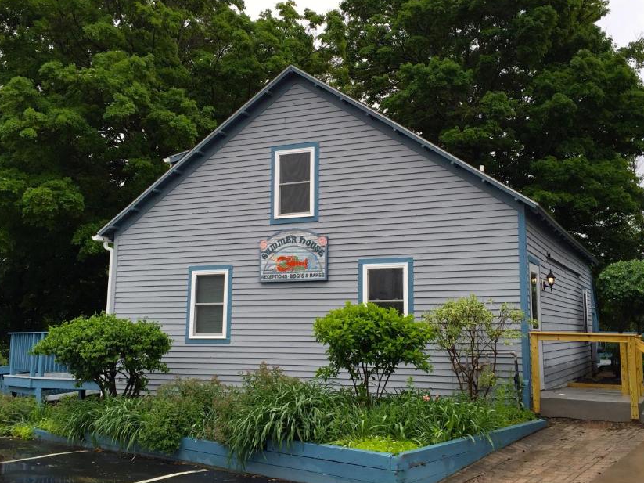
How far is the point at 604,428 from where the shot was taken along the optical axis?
994 cm

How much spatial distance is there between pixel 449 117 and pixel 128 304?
15808 millimetres

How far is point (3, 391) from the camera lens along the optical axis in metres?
15.8

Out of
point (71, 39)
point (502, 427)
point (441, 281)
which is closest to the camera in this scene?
point (502, 427)

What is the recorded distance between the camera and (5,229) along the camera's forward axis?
19288 mm

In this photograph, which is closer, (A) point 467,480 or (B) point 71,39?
(A) point 467,480

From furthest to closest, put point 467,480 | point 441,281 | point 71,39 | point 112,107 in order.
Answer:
point 71,39 → point 112,107 → point 441,281 → point 467,480

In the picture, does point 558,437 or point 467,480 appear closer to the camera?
point 467,480

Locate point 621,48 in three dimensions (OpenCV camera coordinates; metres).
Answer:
(13.62, -8.79, 27.48)

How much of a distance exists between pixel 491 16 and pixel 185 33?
12.6 m

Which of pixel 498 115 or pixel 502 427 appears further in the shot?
pixel 498 115

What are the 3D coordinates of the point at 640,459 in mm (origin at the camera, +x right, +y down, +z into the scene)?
(4130, 2831, 7857)

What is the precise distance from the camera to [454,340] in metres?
10.2

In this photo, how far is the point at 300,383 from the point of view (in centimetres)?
907

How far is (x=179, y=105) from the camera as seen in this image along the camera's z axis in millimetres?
20834

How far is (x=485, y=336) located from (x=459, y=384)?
3.24 feet

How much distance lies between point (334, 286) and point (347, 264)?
53 centimetres

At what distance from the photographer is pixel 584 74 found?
74.7ft

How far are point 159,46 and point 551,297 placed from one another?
17.0 m

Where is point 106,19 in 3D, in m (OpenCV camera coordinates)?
(-7.59, -7.81, 21.16)

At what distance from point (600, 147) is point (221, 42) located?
15.7 meters

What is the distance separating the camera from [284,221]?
1276 centimetres

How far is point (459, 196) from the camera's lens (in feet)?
37.1
